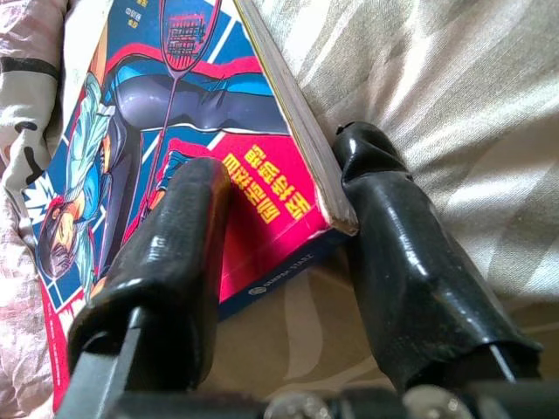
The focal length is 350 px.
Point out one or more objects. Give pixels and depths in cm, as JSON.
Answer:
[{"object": "book", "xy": [175, 131], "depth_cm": 13.3}]

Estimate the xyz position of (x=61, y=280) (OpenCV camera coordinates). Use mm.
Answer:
(-126, 43, 203)

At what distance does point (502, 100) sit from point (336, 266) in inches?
2.13

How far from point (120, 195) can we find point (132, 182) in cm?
1.2

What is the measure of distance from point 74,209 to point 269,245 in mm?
161

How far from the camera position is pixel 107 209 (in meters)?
0.166

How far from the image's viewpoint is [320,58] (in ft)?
0.346

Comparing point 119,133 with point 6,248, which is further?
point 6,248

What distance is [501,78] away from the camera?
0.075 meters

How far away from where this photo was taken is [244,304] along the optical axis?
0.103 m

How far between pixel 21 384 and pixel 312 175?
224mm

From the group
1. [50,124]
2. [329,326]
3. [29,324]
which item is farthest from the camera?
[50,124]

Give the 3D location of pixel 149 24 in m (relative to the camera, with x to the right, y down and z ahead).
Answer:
(-0.055, -0.079, 0.150)

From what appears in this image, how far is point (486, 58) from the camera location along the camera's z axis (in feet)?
0.253

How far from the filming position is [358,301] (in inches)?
3.11

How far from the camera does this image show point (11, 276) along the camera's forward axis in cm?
23.9

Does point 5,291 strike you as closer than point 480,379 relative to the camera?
No

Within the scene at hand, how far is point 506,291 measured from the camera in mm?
74
